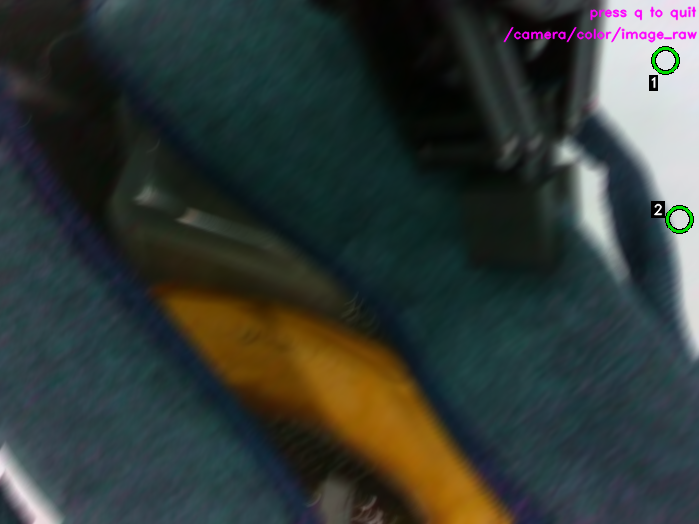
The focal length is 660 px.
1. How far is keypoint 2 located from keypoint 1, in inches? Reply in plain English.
My estimate is 4.3 inches.
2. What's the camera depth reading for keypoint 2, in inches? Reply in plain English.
About 15.8 inches.
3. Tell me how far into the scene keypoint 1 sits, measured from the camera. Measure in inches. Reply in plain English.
Approximately 16.9 inches.
